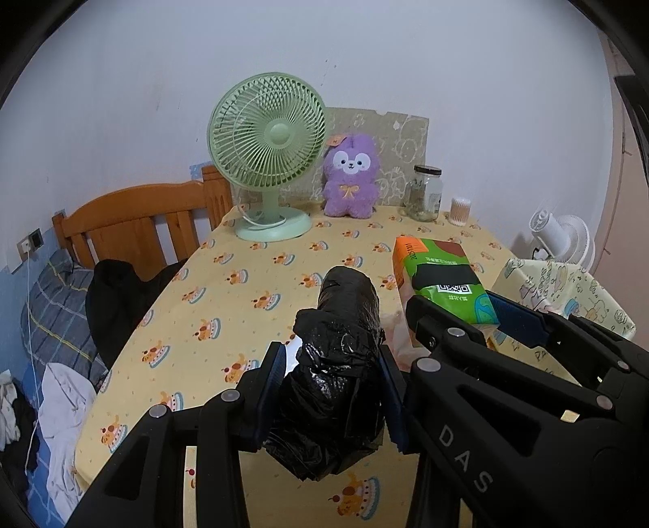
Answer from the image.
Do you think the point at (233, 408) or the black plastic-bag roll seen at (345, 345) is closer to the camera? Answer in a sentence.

It's the point at (233, 408).

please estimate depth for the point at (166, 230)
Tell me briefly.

Close to 26.9 inches.

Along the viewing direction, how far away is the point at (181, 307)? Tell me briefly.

12.1 inches, roughly.

